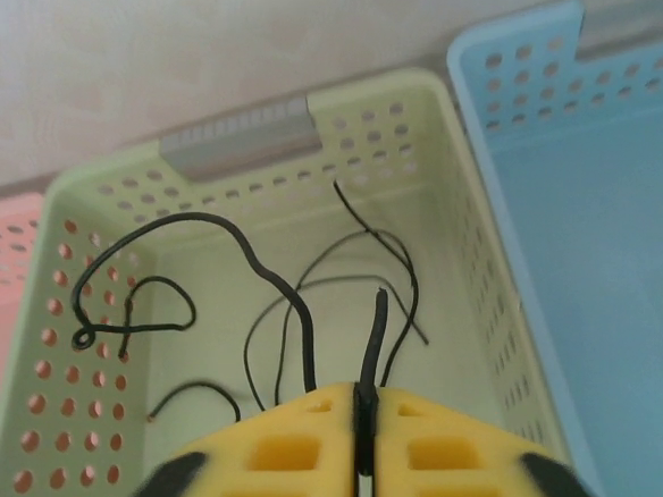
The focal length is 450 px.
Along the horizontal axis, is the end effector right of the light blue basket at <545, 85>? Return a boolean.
False

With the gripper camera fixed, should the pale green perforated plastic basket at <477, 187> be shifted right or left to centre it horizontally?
Left

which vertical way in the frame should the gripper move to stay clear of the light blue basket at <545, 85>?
Down

